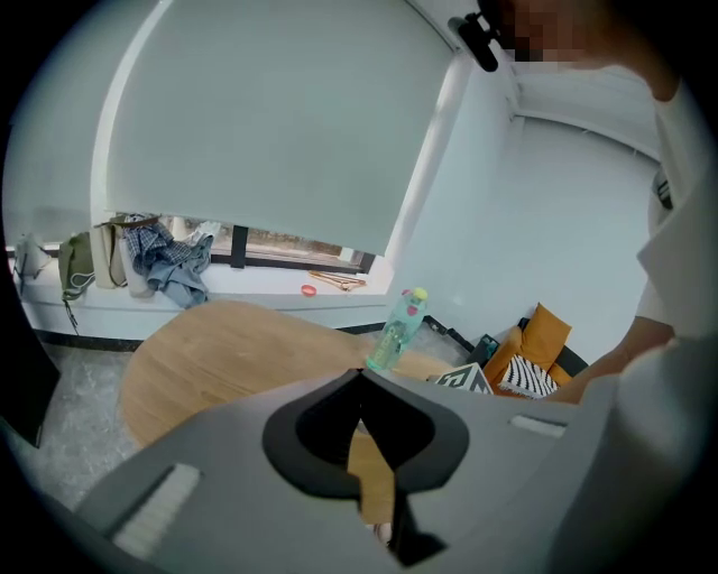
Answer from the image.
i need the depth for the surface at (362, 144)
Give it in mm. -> 759 mm
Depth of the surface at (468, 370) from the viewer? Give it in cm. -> 18.6 cm
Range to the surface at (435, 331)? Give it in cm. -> 181.9 cm
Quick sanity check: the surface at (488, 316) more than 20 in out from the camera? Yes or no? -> Yes
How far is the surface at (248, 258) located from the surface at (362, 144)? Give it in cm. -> 90.4 cm
